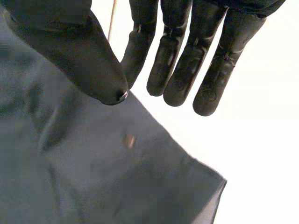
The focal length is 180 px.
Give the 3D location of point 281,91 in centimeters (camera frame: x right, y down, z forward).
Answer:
(36.1, -5.1, 49.2)

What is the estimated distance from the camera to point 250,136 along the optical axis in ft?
1.430

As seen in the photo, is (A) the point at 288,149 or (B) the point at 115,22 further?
(B) the point at 115,22

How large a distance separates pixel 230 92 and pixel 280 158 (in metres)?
0.249

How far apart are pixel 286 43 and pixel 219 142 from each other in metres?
0.327

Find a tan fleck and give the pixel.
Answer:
[129, 140]

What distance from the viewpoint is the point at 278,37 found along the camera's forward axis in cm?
47.1

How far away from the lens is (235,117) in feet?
1.634

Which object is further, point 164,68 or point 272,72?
point 272,72

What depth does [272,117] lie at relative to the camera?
0.516 metres

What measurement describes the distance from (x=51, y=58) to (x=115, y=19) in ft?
2.722

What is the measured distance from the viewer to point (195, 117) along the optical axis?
443mm

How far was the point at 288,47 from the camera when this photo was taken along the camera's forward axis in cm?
46.3

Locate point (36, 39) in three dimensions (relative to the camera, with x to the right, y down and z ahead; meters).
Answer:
(-0.038, -0.024, 0.063)

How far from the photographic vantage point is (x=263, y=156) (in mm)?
370

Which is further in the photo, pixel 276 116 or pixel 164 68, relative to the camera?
pixel 276 116

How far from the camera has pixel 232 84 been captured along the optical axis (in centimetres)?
56.9

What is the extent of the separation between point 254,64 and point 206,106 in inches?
19.45
